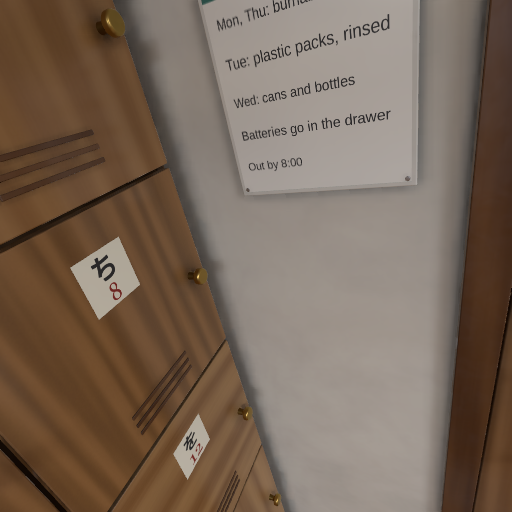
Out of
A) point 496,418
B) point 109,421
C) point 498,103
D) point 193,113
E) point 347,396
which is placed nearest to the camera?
point 498,103

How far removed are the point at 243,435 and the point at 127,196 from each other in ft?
1.80

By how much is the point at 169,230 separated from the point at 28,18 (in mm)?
265

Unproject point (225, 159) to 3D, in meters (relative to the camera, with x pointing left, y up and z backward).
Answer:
(0.045, 0.141, -0.489)

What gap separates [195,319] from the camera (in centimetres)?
54.0

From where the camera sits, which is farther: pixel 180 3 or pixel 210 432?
pixel 210 432

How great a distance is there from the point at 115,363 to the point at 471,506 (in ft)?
2.35

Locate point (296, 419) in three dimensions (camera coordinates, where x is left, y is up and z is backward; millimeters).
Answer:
(-92, -372, -758)

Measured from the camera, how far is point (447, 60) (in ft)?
1.08

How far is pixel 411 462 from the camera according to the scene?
670 millimetres

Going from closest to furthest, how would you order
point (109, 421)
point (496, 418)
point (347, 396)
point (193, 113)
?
1. point (109, 421)
2. point (193, 113)
3. point (496, 418)
4. point (347, 396)

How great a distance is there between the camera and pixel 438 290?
1.502 feet

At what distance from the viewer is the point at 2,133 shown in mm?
289

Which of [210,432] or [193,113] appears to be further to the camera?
[210,432]

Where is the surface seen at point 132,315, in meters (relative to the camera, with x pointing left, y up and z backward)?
(0.157, -0.075, -0.423)

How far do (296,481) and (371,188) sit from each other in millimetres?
856

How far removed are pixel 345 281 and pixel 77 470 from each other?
41.2 cm

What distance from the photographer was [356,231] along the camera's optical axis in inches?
18.21

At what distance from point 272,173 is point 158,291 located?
0.23 m

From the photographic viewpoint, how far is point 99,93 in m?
0.37

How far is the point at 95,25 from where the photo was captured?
365 mm

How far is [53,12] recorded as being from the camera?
325 millimetres

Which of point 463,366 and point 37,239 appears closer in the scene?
point 37,239
